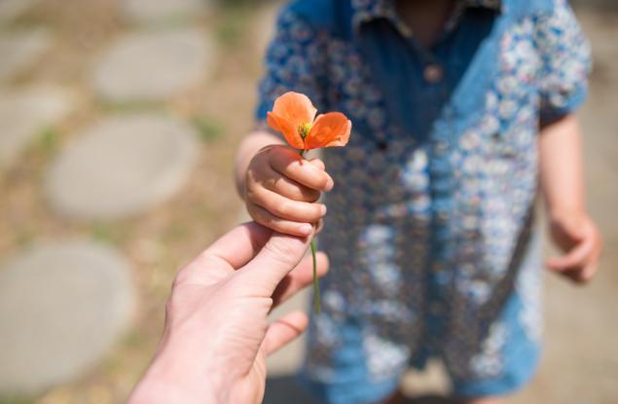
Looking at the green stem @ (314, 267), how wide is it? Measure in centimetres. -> My estimate is 0.2 centimetres.
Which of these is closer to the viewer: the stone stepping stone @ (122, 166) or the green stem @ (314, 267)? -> The closer one is the green stem.
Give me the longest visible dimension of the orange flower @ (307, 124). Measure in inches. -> Maybe 2.1 inches.
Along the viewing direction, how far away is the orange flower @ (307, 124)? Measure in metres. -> It's about 0.537 metres away.
